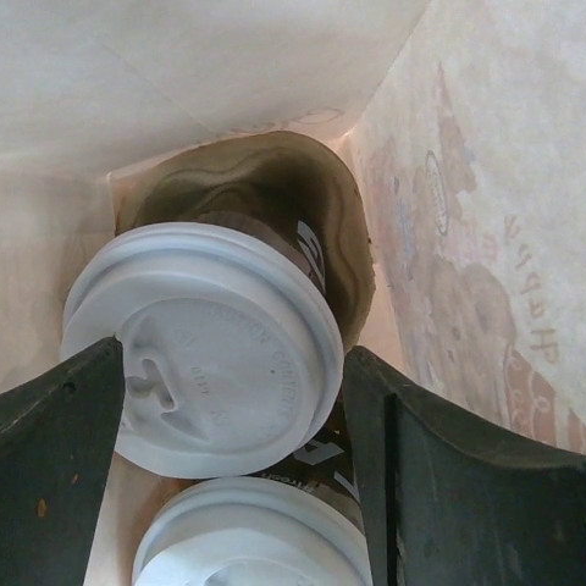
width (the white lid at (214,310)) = 2.4in
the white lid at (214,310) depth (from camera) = 5.6in
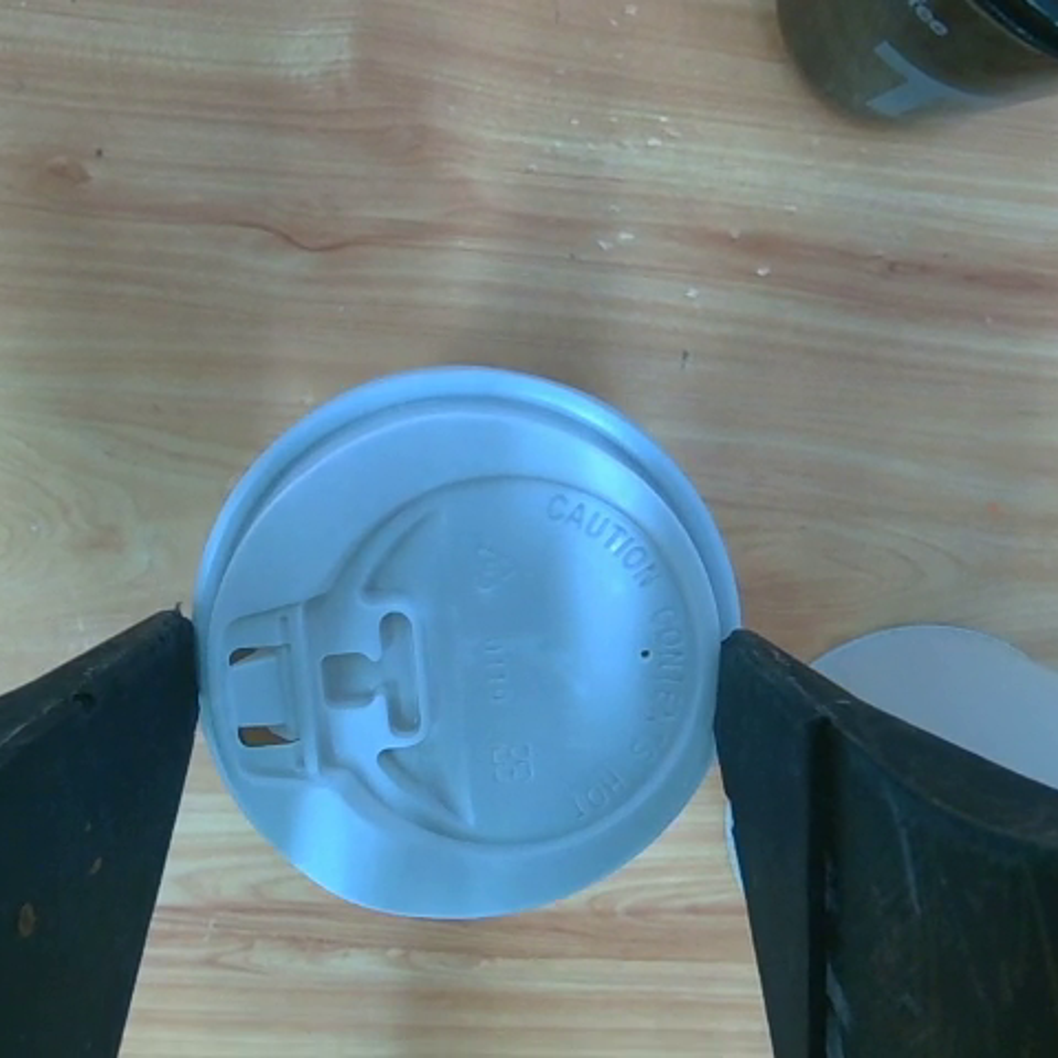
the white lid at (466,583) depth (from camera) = 5.6in
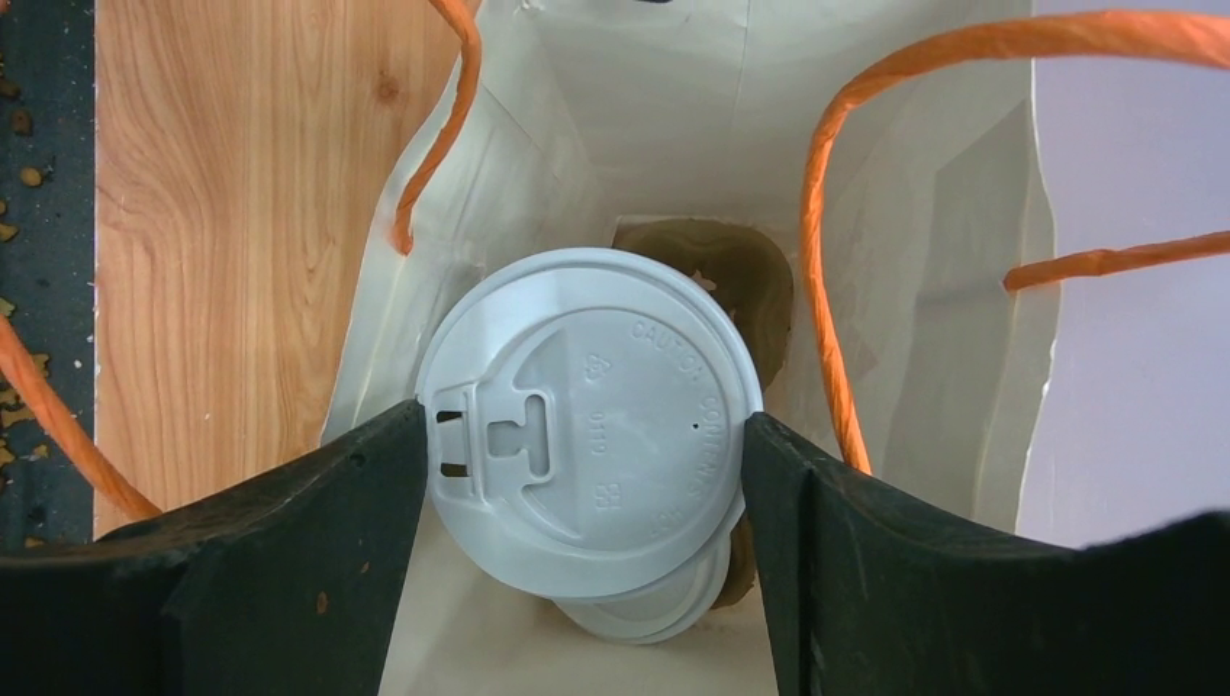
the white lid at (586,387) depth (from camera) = 5.7in
